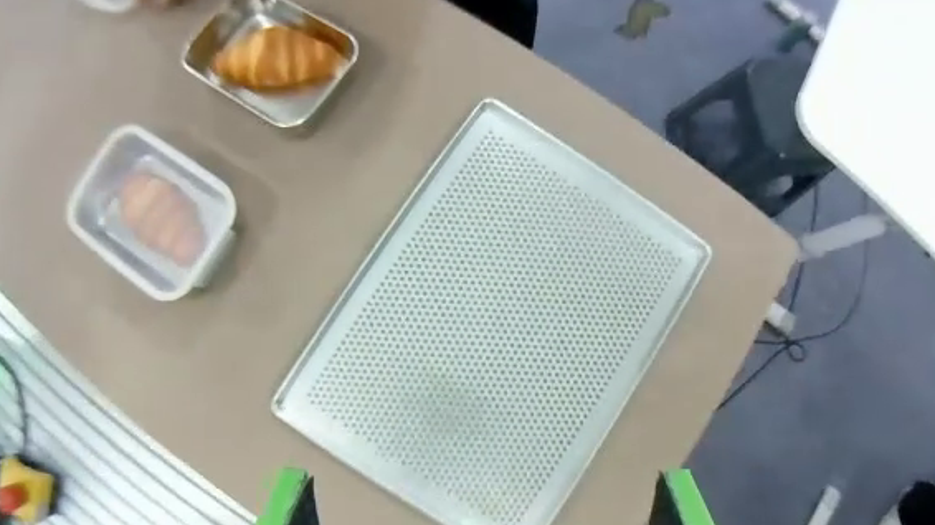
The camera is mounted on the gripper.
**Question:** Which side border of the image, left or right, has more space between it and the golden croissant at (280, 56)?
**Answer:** Right.

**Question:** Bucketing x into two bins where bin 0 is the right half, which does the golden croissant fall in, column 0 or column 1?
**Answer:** Column 1.

